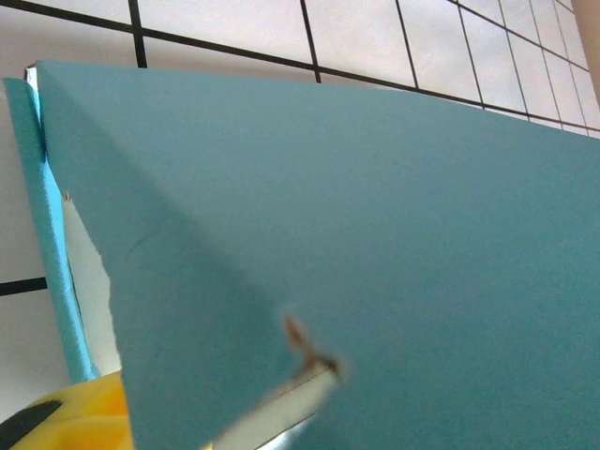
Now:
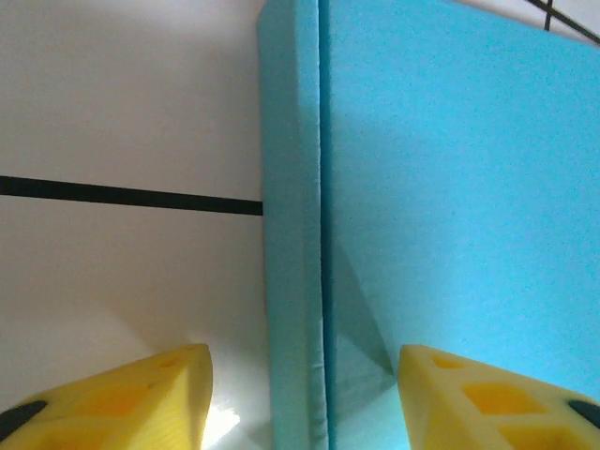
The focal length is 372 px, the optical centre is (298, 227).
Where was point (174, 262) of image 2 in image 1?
[12, 337]
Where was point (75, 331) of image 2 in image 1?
out of view
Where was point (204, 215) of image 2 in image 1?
[34, 292]
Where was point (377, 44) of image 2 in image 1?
hidden
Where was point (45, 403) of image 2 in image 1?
on the gripper
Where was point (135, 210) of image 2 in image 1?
out of view
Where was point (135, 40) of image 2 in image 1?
out of view
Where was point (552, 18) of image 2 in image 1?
[321, 73]
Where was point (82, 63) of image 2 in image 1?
out of view
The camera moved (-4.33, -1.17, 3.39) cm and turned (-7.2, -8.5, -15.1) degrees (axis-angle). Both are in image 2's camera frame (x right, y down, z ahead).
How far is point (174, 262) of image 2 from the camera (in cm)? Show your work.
In image 1: (12, 337)
Lens distortion: small
Without the rotation = (12, 337) rotated by (7.2, 8.5, 15.1) degrees = (84, 218)
Disparity in x = 84 - 174 = -90 px
Pixels from centre = 84 - 298 = -214 px
Depth = (focal length · move right - pixels from centre · move ahead) / disparity = (372 · (-4.33) - (-214) · 3.39) / (-90) = (-1610.76 - (-725.46)) / (-90) = -885.3 / (-90) = 9.8 cm
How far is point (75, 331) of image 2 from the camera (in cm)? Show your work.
In image 1: out of view, so can't triangulate
Depth by eye ≈ 8.5 cm
